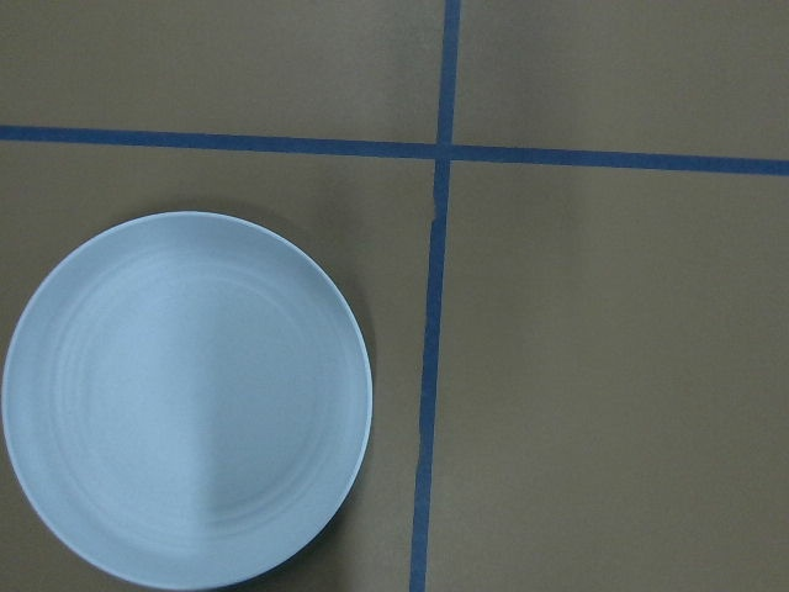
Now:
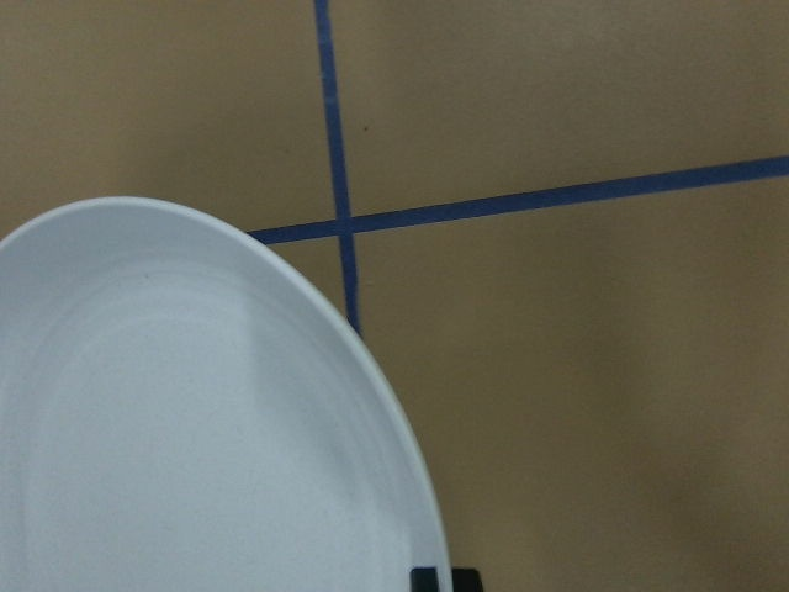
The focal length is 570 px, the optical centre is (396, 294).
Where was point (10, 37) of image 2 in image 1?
out of view
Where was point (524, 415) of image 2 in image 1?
out of view
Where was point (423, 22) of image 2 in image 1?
out of view
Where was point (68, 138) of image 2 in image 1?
out of view
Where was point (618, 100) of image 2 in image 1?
[56, 67]
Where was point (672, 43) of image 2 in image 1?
[101, 33]
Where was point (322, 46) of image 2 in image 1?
out of view
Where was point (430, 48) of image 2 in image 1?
out of view
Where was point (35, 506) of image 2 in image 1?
out of view
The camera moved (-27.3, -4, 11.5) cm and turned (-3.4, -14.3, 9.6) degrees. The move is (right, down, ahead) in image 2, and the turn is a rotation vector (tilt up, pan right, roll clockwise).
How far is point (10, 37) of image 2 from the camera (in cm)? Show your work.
Match in image 1: out of view, so can't triangulate
Depth by eye ≈ 41.4 cm
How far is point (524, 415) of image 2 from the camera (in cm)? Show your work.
Match in image 1: out of view, so can't triangulate
Depth by eye ≈ 32.9 cm
